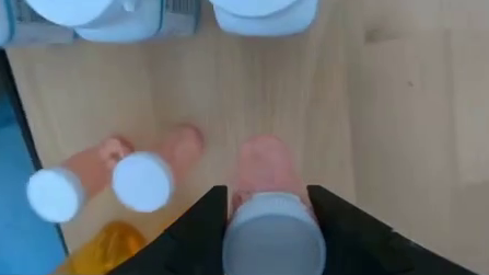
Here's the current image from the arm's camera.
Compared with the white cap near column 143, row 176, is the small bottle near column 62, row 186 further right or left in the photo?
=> left
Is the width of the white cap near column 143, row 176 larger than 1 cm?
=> yes
